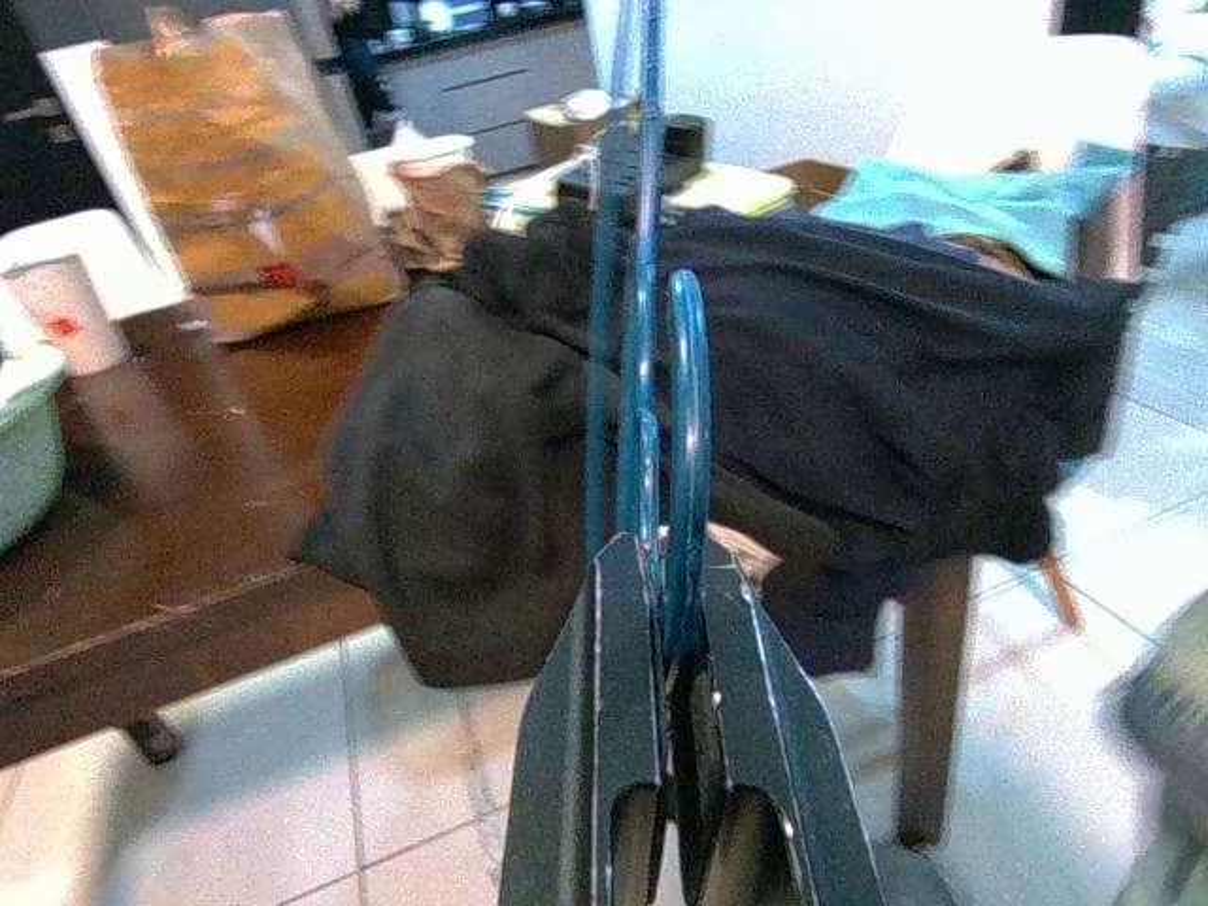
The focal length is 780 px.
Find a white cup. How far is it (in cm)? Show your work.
Pixel: (51, 291)
Edge pixels: (39, 263), (97, 371)
Apparent size = sqrt((97 - 39)**2 + (371 - 263)**2) = 123 px
True size ~ 12.3 cm
Depth = focal length * true size / apparent size = 780 * 12.3 / 123 = 78.0 cm
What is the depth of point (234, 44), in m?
0.696
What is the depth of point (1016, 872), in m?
0.894
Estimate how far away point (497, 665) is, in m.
0.440
